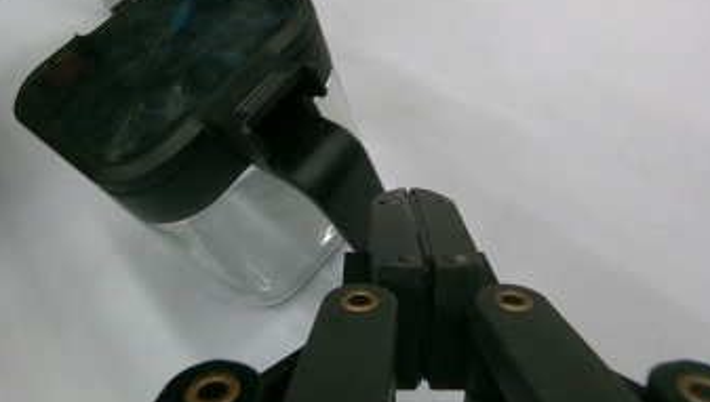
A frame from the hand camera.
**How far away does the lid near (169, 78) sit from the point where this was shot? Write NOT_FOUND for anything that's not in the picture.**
117 mm

